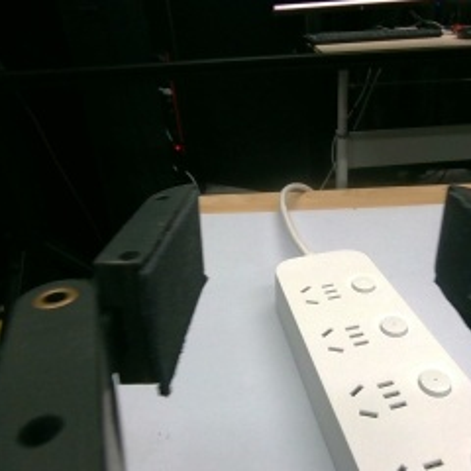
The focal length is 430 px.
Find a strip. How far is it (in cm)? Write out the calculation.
Position in the image: (389, 362)
Opposite edges: (324, 438), (439, 343)
Size in the image = √((439 − 324)² + (438 − 343)²) = 149 px
Real size ≈ 7.6 cm
Distance = focal length × real size / size in the image = 430 × 7.6 / 149 = 21.9 cm
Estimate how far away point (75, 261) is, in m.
1.28
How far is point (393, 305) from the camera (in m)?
0.25
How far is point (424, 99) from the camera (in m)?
2.24
